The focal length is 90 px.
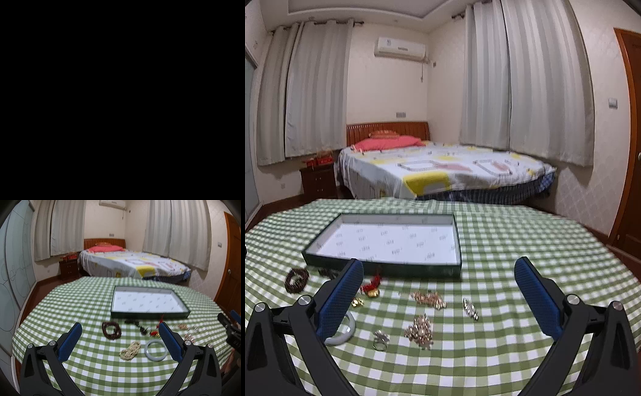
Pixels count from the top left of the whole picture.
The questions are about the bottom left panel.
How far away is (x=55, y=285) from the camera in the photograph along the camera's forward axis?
5.566 feet

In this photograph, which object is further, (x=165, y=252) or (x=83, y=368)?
(x=165, y=252)

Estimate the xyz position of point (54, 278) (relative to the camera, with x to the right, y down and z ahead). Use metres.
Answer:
(-1.775, -0.502, 1.983)

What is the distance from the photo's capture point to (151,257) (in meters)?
1.474

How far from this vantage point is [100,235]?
2.241m

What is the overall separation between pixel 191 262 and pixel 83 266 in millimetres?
2273

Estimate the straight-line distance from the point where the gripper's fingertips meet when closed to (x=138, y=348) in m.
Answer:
0.151

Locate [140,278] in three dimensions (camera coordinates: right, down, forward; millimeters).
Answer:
(155, -149, 724)

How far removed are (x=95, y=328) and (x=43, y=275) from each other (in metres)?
2.563

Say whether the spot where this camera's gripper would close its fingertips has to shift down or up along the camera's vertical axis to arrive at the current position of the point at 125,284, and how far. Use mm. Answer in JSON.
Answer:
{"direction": "up", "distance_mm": 112}

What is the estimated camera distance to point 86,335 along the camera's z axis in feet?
0.839

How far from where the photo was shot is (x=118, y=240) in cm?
257.1

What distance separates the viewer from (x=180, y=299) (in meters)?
0.396

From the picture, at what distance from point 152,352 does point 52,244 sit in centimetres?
255.3

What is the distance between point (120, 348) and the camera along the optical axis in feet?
0.751

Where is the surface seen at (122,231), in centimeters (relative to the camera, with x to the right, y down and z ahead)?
(5.8, -216.6, 253.2)

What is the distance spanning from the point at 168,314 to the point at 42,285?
256.6cm

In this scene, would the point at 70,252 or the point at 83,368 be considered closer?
the point at 83,368

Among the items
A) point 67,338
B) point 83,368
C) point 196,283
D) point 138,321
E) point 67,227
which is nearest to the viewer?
point 67,338

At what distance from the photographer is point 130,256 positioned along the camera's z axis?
124.5 centimetres

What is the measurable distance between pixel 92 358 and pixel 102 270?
110.9 cm

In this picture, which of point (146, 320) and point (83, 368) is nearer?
point (83, 368)

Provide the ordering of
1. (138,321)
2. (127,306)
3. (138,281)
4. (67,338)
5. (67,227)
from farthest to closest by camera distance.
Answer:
(67,227)
(138,281)
(127,306)
(138,321)
(67,338)

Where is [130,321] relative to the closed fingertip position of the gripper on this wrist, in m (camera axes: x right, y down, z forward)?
(0.033, 0.050, 0.183)

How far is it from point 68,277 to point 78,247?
0.834 meters

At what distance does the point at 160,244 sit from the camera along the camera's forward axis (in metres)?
1.693

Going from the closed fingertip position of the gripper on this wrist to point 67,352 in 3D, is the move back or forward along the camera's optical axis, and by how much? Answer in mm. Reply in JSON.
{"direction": "back", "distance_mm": 62}
